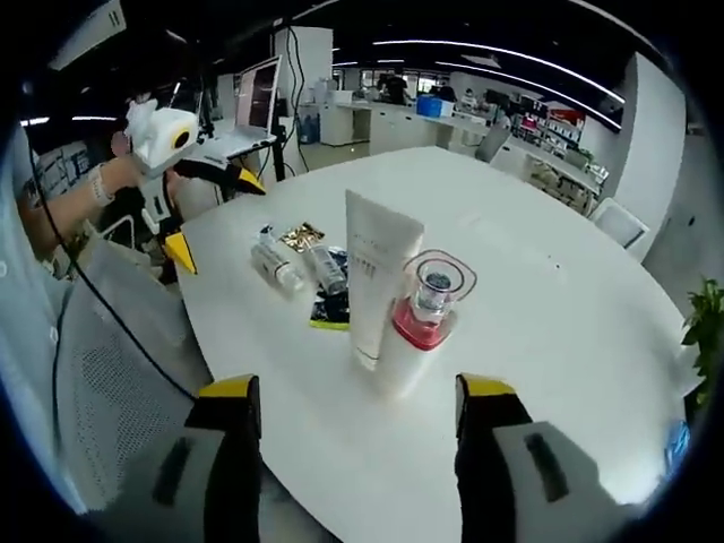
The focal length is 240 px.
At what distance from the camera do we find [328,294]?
12.82 inches

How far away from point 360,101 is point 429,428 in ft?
14.066

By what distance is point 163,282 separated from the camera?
39.39 inches

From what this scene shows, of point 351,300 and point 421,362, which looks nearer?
point 421,362

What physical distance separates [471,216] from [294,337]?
0.466 metres

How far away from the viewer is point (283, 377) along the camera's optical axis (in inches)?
9.41

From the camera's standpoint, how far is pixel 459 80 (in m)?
3.857

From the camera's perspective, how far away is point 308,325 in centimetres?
29.3

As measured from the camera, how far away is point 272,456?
0.560ft

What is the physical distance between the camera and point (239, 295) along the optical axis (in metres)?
0.323

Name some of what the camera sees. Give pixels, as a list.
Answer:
- clear red-based bottle (427, 306)

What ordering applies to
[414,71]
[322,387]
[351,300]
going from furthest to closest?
1. [414,71]
2. [322,387]
3. [351,300]

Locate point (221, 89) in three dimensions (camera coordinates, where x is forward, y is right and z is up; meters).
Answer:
(3.262, -2.886, 3.805)

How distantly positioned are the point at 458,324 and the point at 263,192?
32.2 centimetres

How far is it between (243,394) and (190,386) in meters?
0.206

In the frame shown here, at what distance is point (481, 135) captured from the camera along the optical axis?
1884 millimetres

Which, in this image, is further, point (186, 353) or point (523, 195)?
point (523, 195)

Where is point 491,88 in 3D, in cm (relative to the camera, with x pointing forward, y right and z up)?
(345.7, 291.3, 401.3)
